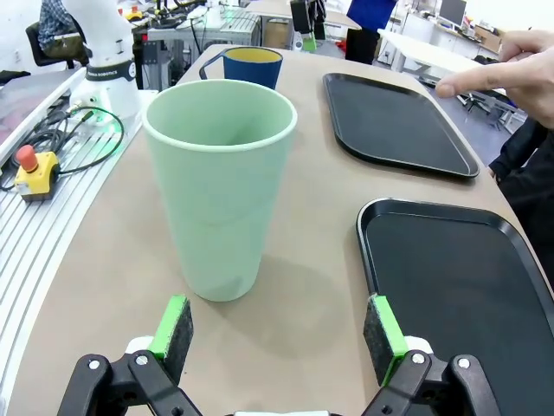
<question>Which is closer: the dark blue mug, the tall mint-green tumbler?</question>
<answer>tall mint-green tumbler</answer>
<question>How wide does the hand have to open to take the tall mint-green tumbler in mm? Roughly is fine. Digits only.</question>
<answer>73</answer>
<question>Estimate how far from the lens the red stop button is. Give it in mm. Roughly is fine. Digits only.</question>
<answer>429</answer>
